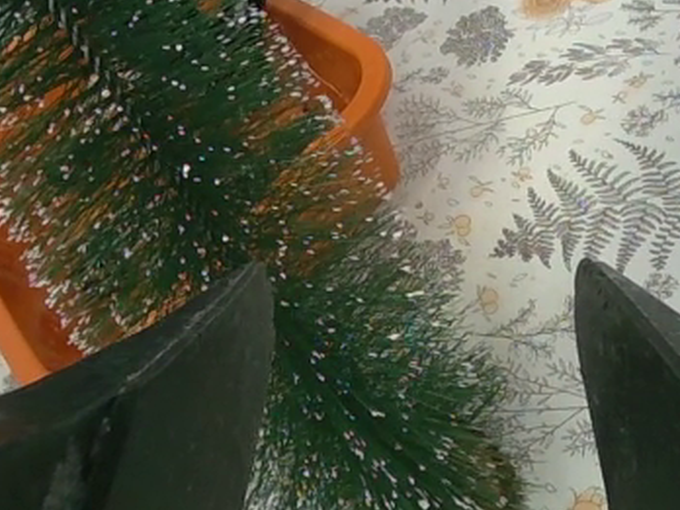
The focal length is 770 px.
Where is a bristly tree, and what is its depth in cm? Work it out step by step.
Pixel: (122, 100)
Edges: (15, 236), (294, 52)
Size in pixels = √((294 - 15)² + (236 - 52)²) = 334 px
Actual size ≈ 9.7 cm
Depth = focal length × actual size / size in pixels = 770 × 9.7 / 334 = 22.4 cm
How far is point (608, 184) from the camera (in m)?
0.476
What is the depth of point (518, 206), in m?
0.493
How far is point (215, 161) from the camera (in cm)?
22.7
